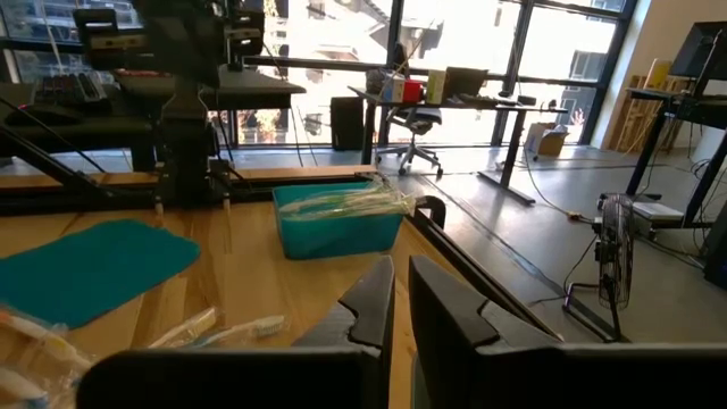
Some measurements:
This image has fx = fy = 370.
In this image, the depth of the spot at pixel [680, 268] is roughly 2.315 m.
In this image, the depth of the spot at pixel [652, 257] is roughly 2.422 m.
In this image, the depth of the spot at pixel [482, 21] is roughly 3.793 m.
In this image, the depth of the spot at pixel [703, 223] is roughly 2.648 m.
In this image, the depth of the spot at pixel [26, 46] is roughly 2.801 m.
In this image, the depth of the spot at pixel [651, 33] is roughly 4.194 m.
